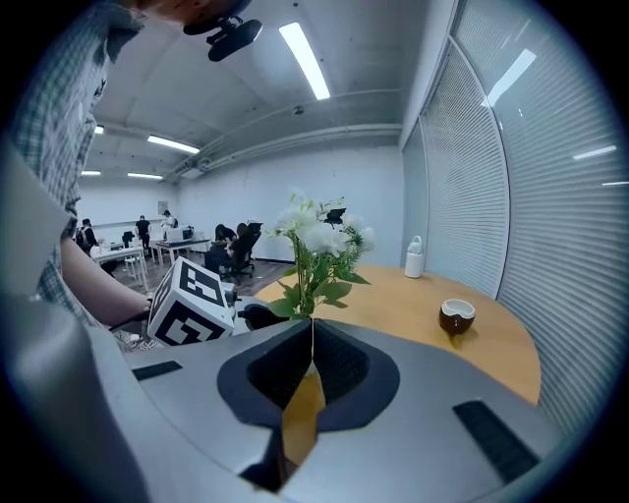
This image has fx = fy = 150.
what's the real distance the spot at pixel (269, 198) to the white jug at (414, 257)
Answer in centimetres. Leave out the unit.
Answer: 342.9
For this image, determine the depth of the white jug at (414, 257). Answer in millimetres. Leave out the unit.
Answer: 677
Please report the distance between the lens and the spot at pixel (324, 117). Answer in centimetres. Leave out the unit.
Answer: 249.2
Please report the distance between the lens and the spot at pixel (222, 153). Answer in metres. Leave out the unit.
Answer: 3.497
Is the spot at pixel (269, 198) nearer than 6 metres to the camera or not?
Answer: Yes.
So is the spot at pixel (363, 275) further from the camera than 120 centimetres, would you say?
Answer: No.
